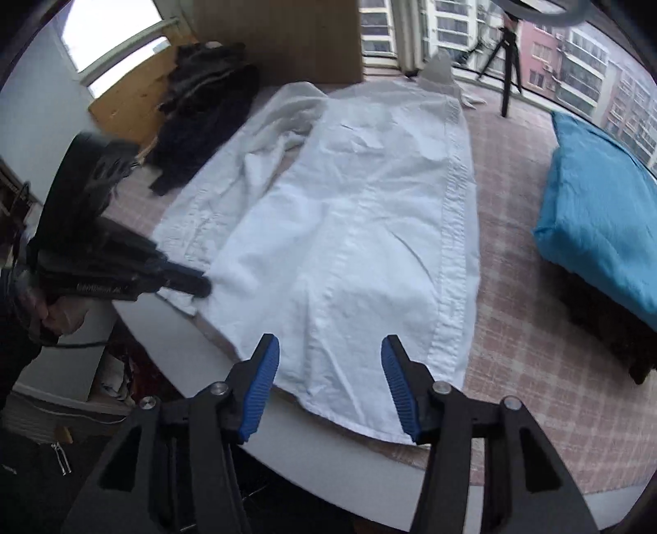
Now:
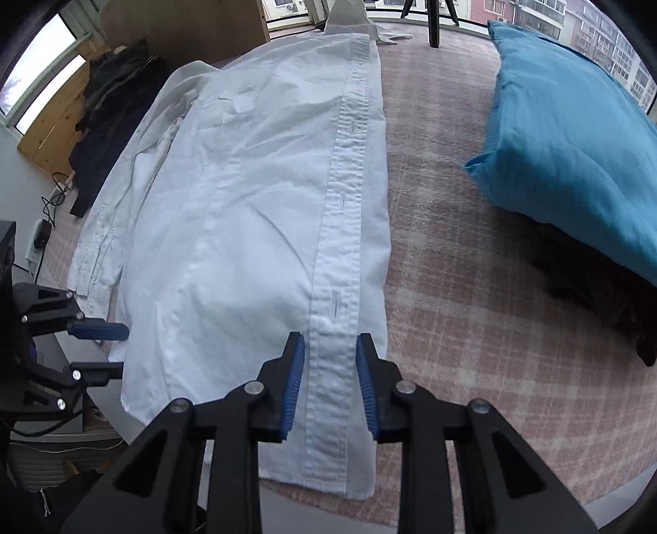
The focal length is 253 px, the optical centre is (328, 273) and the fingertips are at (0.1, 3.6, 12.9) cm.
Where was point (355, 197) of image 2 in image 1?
[460, 239]
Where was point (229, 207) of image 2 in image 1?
[369, 223]
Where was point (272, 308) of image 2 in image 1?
[415, 302]
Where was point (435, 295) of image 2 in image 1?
[503, 311]
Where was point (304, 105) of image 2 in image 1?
[422, 158]
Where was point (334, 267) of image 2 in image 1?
[451, 286]
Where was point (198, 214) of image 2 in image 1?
[343, 221]
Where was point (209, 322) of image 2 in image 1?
[364, 302]
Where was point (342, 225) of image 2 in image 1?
[454, 258]
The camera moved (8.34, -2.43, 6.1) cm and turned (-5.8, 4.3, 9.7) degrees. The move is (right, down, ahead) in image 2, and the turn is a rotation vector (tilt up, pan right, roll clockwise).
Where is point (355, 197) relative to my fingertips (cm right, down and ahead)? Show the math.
Match in image 1: (460, 239)
Lens distortion: too large to triangulate
Depth ≈ 15.6 cm
Right of the camera ≈ 1.7 cm
Down from the camera ≈ -4.9 cm
Offset = (right, down, depth) - fingertips = (1.7, -4.9, 15.6) - (0.1, 3.6, 12.9) = (1.6, -8.5, 2.7) cm
If I closed now, would that point be between the fingertips? no
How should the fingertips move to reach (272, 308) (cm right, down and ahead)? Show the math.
Match in image 1: (415, 302)
Lens distortion: small
Without the rotation = (415, 302) rotated by (5.8, -4.3, -9.7) degrees = (395, 263)
Parallax in x = 395 - 272 = 123 px
Pixels from centre = 395 - 328 = 67 px
Depth = (focal length × move right - pixels from centre × move ahead) / parallax = (253 × 8.34 - 67 × 6.1) / 123 = (2110.02 - 408.7) / 123 = 1701.32 / 123 = 13.8 cm
Right of the camera = (x - centre x) × depth / focal length = (272 - 328) × 13.8 / 253 = -3.1 cm
Down from the camera = (y - centre y) × depth / focal length = (308 - 273) × 13.8 / 253 = 1.9 cm
Offset = (right, down, depth) - fingertips = (-3.1, 1.9, 13.8) - (0.1, 3.6, 12.9) = (-3.2, -1.7, 0.9) cm
If I closed now, would that point be between the fingertips? maybe
